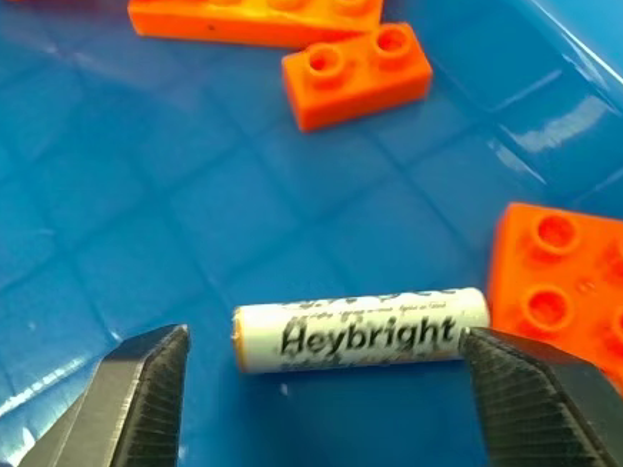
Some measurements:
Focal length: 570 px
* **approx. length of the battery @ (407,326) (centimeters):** 5.0
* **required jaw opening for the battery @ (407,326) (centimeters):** 1.3
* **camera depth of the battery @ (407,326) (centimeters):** 10.8
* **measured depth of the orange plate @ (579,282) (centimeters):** 10.9
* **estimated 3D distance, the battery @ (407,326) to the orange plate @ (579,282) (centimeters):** 3.5
